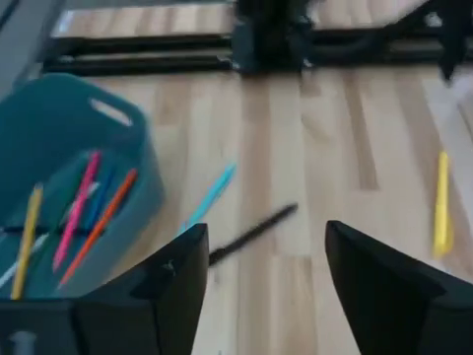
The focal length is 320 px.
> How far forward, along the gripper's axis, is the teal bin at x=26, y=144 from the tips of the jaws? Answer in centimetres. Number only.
26.5
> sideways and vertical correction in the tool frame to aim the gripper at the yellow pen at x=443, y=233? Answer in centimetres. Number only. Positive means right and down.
(+21.8, +11.8)
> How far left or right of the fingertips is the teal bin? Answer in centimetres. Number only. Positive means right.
-25.7
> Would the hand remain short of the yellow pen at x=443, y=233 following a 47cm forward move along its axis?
no
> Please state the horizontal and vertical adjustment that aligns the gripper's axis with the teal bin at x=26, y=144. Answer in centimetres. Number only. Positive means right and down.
(-25.7, +3.1)
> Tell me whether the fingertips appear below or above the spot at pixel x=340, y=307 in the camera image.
above
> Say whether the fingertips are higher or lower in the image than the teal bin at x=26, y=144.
lower
